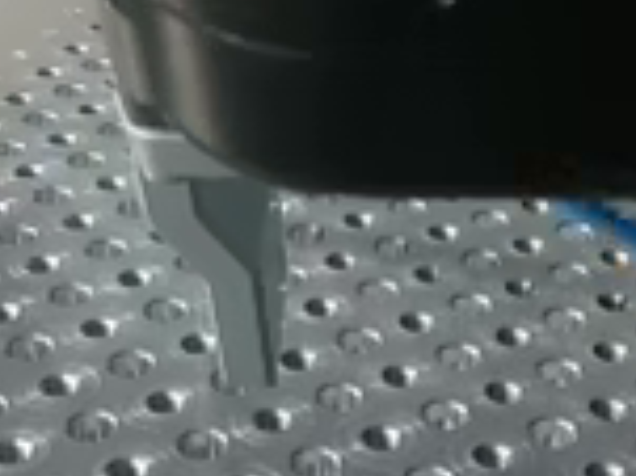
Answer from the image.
[request] the spot at pixel [364, 465] further than 0.5 metres from cam
(Y/N)
[reply] N
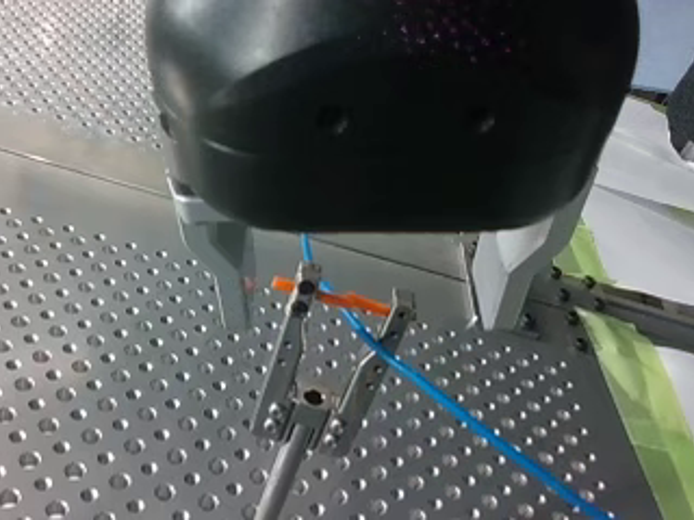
[request] the fork clip @ [309, 412] further than 0.1 metres from cam
(Y/N)
[reply] Y
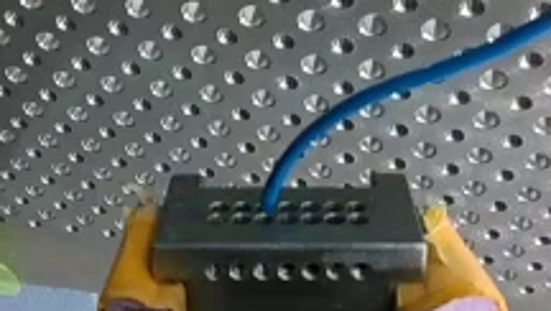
[request] the spot at pixel [253, 217] further than 0.2 metres from cam
(Y/N)
[reply] N
